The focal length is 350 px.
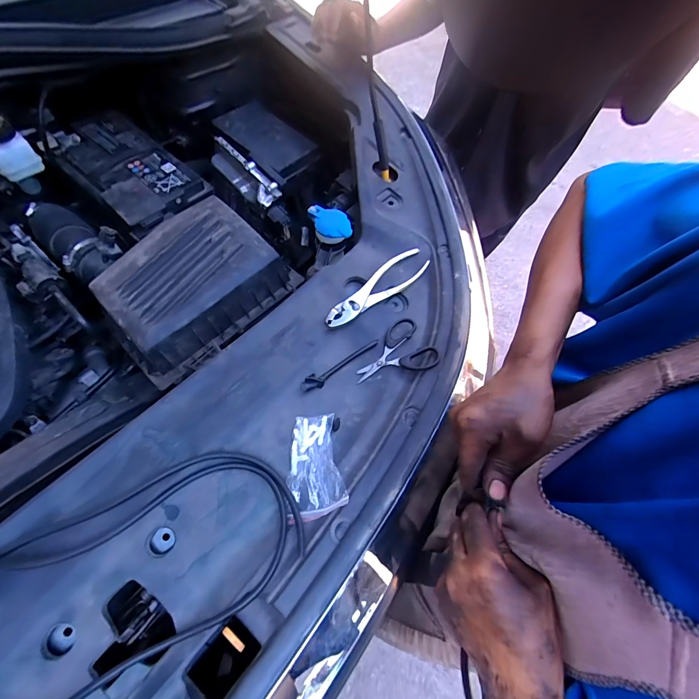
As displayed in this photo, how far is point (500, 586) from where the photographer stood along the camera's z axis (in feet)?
0.778

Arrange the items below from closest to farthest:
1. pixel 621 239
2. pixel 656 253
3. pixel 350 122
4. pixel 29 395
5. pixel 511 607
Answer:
pixel 511 607 → pixel 656 253 → pixel 621 239 → pixel 29 395 → pixel 350 122

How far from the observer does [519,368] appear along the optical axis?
12.07 inches

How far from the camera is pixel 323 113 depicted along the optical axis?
69.7cm

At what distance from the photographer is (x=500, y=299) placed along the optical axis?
176.1 centimetres

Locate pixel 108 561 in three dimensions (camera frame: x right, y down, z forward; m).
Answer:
(-0.231, 0.204, 0.337)

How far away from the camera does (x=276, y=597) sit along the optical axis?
33.3 centimetres

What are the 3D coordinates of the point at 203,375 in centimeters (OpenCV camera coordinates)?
(-17.8, 3.2, 42.6)

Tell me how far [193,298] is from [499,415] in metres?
0.456

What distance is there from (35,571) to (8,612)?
3.4 centimetres

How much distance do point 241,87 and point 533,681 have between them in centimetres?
94.8

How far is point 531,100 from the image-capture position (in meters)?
0.620

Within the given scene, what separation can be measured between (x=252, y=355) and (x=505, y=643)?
1.200 ft

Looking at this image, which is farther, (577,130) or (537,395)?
(577,130)

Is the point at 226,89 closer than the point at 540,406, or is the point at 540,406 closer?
the point at 540,406

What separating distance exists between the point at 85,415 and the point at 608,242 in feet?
2.244

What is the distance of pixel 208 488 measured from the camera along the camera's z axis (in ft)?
1.253

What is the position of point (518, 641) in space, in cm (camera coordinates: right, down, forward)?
(11.0, 19.0, 22.8)

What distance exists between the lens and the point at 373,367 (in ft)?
1.528

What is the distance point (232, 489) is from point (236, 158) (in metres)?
0.618

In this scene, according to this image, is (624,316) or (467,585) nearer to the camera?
(467,585)

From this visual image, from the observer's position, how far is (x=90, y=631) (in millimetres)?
319

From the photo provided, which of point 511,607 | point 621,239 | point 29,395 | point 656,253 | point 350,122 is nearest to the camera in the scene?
point 511,607
